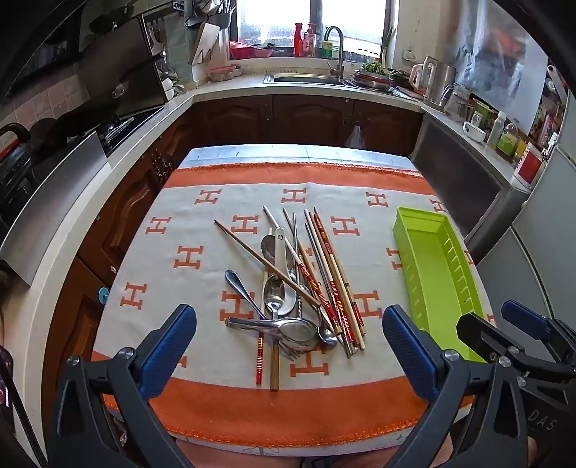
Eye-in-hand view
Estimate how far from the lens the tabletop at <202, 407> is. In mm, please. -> 194 mm
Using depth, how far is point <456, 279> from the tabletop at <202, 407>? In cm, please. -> 42.6 cm
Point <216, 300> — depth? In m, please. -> 0.288 m
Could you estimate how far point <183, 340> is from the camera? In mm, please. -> 95 mm
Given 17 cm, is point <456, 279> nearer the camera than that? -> no
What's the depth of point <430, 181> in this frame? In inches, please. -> 33.6 in
